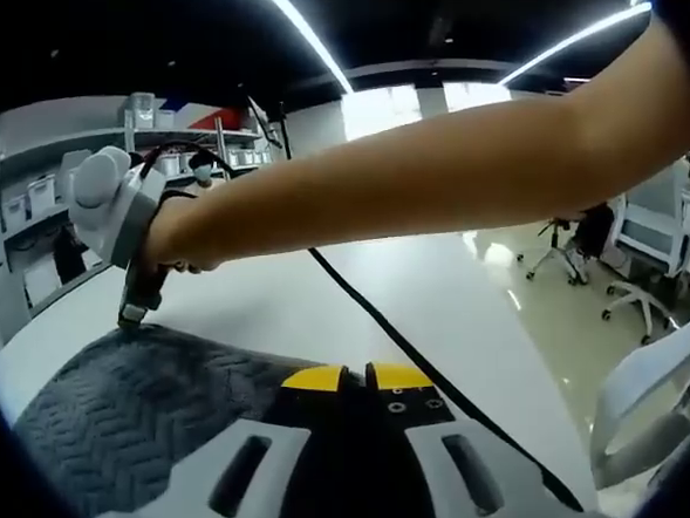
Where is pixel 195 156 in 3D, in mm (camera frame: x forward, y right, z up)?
(1693, -1273, 853)

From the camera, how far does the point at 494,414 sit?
3.03 inches

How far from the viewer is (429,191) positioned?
3.89 inches

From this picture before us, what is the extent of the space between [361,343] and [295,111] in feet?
18.45

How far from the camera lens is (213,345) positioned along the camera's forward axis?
15.5 centimetres

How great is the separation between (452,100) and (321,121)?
8.962 feet

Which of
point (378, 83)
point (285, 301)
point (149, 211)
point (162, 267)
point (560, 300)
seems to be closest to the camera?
point (149, 211)

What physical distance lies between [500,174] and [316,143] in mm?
5258

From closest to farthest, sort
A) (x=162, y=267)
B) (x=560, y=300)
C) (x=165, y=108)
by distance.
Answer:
(x=162, y=267), (x=560, y=300), (x=165, y=108)

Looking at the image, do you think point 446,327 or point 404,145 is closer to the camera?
point 404,145

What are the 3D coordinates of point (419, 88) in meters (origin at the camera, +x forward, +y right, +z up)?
(4.001, 1.481, 3.441)

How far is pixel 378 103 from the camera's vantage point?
4.30 metres

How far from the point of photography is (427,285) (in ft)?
0.65

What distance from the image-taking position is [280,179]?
113 mm

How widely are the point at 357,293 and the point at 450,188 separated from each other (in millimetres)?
125

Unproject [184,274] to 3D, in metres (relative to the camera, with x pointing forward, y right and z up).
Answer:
(0.346, -0.263, -0.027)

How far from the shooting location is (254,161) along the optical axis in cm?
368.6

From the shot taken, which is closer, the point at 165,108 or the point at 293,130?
the point at 165,108

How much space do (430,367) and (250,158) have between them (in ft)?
13.52

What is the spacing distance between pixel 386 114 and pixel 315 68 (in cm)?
172.9

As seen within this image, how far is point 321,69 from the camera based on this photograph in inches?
131.99

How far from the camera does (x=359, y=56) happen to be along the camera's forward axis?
3123 mm
